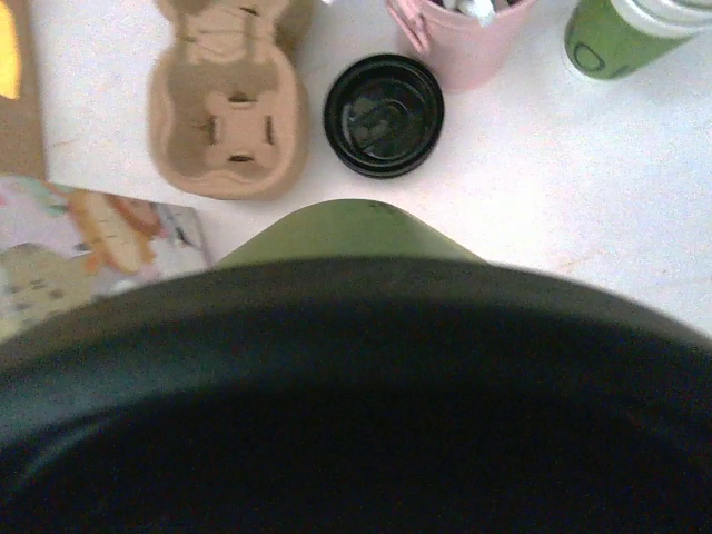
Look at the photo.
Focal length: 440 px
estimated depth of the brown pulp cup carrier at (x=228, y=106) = 33.2cm
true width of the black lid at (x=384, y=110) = 8.6cm
